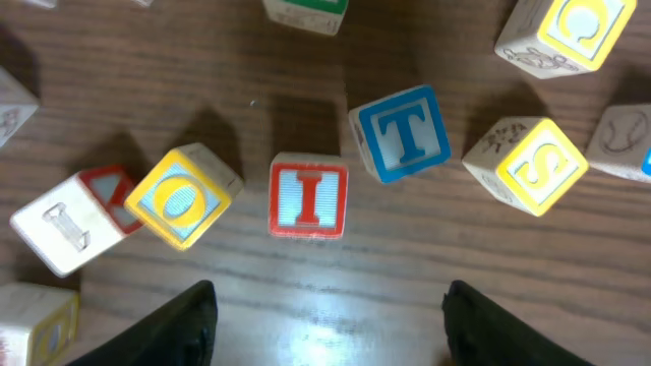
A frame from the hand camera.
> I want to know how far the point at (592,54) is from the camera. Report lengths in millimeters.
Around 125 mm
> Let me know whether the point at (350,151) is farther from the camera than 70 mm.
Yes
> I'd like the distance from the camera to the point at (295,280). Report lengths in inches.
Around 6.6 in
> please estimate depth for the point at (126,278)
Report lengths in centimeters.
Around 16.1 cm
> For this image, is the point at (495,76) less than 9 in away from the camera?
Yes
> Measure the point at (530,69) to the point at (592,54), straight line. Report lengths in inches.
Around 1.0 in
